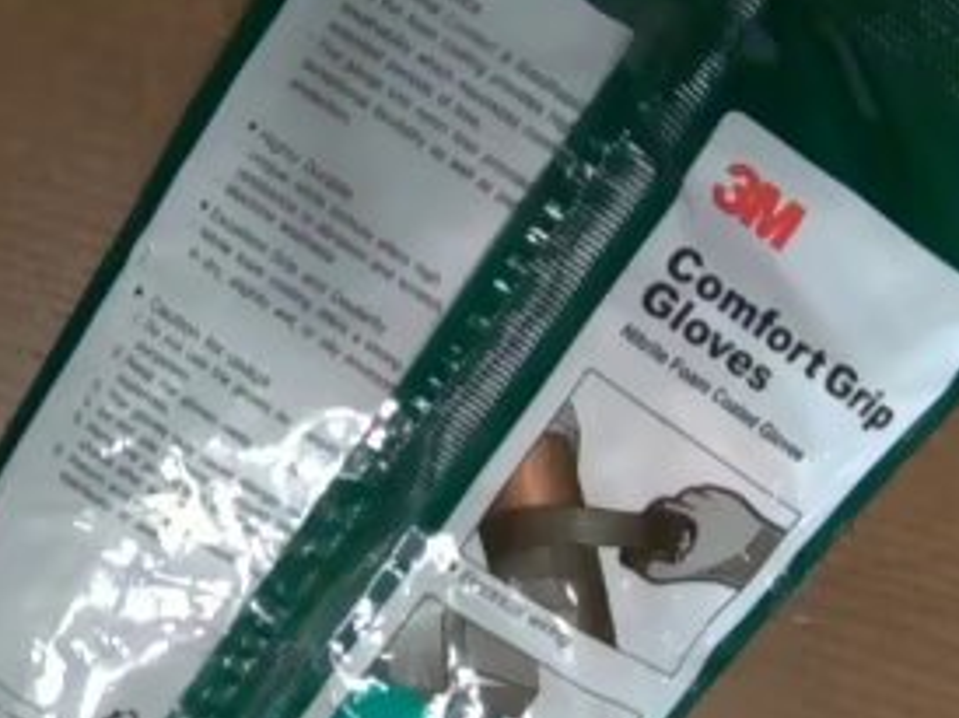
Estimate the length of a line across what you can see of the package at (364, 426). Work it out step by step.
Actual size ≈ 13.0 cm
Edges: (132, 225), (687, 706)
Apparent size = √((687 - 132)² + (706 - 225)²) = 734 px
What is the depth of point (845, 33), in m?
0.177
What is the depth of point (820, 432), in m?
0.192
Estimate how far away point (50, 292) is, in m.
0.204
